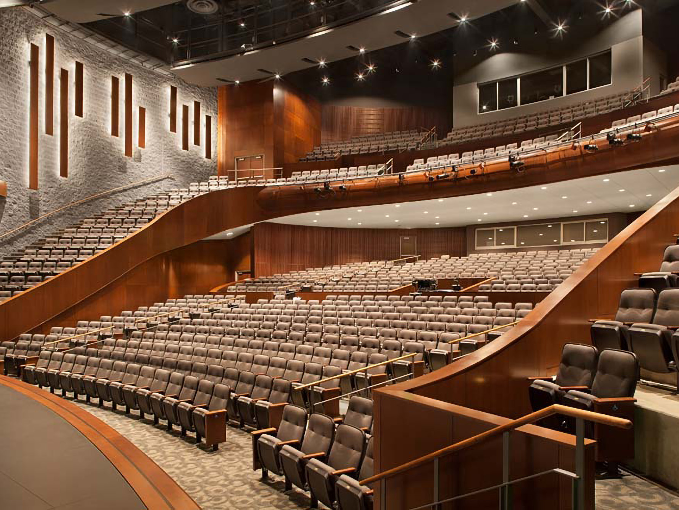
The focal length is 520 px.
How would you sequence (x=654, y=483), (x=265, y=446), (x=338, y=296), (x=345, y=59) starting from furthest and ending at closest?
(x=345, y=59)
(x=338, y=296)
(x=265, y=446)
(x=654, y=483)

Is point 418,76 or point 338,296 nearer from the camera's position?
point 338,296

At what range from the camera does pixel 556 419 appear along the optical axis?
255cm

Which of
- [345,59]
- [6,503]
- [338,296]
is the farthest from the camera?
[345,59]

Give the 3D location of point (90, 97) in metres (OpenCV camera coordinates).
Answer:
(-5.89, -3.71, 12.38)

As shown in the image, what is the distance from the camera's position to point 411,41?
16.0 meters

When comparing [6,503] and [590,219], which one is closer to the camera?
[6,503]

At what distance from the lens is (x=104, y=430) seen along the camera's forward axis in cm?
286

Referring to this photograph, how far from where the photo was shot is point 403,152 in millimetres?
14905

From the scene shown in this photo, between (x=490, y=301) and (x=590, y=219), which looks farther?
(x=590, y=219)

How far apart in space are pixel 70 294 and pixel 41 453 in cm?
775

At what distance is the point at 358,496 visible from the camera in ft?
8.72

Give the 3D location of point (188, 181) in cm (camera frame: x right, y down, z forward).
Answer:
(-430, -210, 1493)

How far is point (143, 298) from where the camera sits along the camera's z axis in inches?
442

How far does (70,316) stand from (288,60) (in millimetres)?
8800

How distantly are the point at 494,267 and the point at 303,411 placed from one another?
6.83m

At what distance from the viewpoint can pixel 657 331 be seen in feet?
9.26

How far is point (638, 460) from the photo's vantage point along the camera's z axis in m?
2.48

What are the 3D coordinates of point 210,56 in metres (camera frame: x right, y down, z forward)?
(-3.41, -5.25, 13.83)

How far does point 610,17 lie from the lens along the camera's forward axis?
523 inches

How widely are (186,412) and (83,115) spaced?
996 centimetres

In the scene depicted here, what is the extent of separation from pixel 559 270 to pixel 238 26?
36.2ft

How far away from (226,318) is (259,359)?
3.09 m
